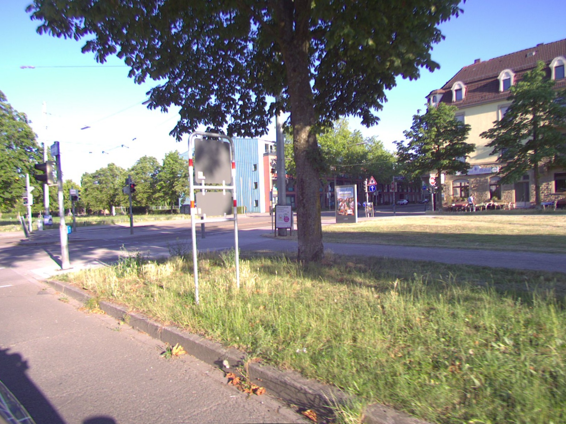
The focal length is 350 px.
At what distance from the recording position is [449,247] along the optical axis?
9.34 m

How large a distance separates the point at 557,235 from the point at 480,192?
99.5ft

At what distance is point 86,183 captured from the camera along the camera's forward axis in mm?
70953

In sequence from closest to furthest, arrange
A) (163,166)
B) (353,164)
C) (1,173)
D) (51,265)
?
(51,265), (1,173), (163,166), (353,164)

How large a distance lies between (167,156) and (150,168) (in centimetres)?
652

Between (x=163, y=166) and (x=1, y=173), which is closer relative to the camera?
(x=1, y=173)

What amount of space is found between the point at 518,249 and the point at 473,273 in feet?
10.4

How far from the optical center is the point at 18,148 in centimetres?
3273

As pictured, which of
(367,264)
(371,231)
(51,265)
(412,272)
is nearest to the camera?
(412,272)

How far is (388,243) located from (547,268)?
491 centimetres

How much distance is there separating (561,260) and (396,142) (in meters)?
25.3

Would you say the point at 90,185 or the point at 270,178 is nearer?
the point at 270,178

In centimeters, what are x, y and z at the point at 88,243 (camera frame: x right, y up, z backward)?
(-963, -151, -1727)

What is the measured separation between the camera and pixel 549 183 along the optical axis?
34.7 meters

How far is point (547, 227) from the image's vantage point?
47.4ft

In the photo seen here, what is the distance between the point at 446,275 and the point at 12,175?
3620cm

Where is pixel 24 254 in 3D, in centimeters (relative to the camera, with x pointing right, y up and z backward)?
(-1004, -160, -1349)

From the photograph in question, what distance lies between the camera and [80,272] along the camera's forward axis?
8355 millimetres

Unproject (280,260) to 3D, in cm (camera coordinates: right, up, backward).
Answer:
(-6, -104, -769)

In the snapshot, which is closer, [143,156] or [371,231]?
[371,231]

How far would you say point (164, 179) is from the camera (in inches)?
2219

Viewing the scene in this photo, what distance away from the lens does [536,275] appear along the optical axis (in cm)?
566

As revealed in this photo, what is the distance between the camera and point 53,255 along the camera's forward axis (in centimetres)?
1290
